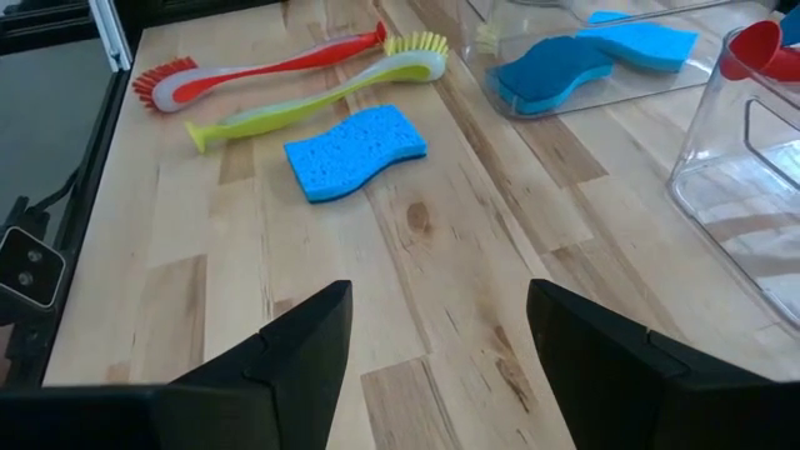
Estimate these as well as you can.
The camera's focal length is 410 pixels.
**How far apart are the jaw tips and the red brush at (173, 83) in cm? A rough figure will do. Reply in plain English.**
Around 40 centimetres to the red brush at (173, 83).

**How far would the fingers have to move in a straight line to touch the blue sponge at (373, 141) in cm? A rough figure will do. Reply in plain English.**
Roughly 24 centimetres.

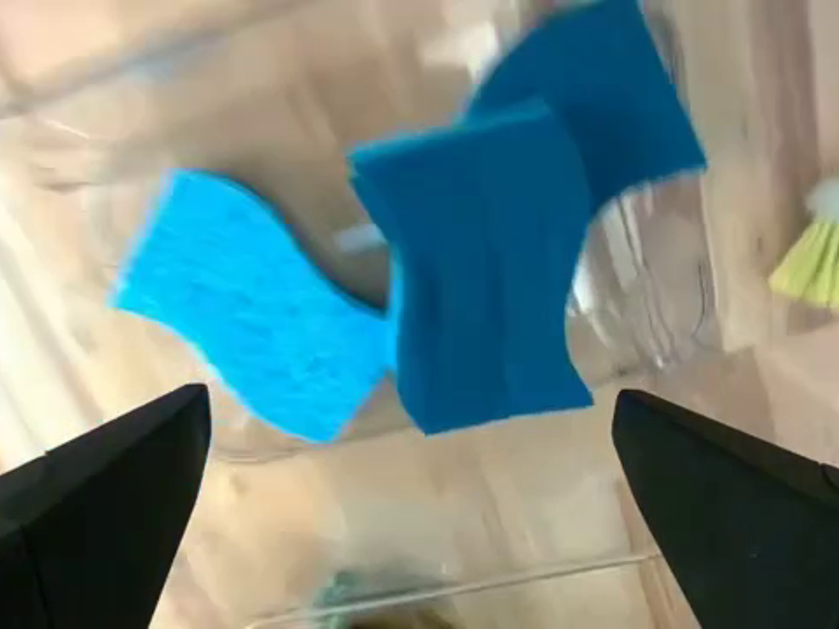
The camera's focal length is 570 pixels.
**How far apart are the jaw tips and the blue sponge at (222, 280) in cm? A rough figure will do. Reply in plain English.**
Around 12 centimetres to the blue sponge at (222, 280).

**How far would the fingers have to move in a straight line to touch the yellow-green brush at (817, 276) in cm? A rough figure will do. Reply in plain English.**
Roughly 17 centimetres.

